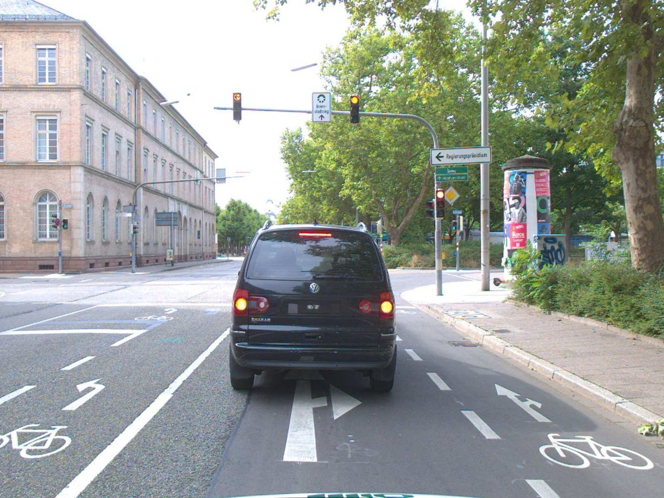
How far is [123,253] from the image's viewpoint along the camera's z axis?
4676cm

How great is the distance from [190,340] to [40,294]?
44.4ft

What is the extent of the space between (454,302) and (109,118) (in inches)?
1303

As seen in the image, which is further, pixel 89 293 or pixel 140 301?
pixel 89 293

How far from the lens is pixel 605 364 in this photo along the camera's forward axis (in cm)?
836

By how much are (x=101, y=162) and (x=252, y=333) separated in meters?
38.4

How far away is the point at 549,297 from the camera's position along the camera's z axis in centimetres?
1407

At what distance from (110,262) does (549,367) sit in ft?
127

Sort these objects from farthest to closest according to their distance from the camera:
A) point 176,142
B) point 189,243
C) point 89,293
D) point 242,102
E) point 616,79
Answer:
point 189,243 → point 176,142 → point 89,293 → point 242,102 → point 616,79

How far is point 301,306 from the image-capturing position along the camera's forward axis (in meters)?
6.44

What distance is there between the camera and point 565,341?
33.9 feet

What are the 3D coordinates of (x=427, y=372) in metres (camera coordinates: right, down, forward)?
(1.19, 1.45, 8.33)

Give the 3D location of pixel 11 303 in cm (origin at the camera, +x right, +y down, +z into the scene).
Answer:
(-917, 150, 1911)

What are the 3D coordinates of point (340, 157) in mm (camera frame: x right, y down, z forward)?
(609, -6562, 50247)

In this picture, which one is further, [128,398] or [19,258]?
[19,258]

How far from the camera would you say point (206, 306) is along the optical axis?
16.9 metres

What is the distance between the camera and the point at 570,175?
42654 millimetres

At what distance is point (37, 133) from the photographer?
38058 millimetres

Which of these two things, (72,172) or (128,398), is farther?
(72,172)

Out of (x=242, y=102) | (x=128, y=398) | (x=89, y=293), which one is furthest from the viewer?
(x=89, y=293)

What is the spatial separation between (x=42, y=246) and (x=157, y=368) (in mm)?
32914

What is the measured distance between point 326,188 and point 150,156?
16.3m

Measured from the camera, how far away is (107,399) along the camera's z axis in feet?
21.6
